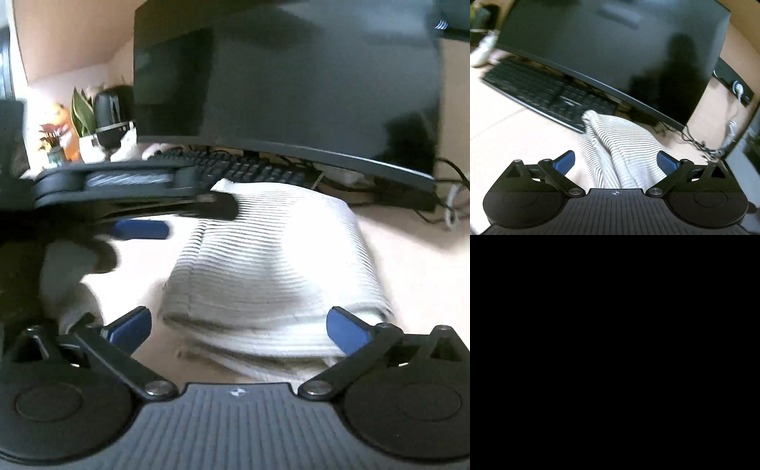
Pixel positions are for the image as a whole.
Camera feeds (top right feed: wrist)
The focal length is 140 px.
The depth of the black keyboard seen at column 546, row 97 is 30.0 cm.
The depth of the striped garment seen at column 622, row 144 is 19.9 cm.
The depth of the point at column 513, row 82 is 29.6 cm.
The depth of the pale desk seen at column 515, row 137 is 21.1 cm.
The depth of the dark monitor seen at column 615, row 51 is 28.7 cm.
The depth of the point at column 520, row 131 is 22.7 cm.
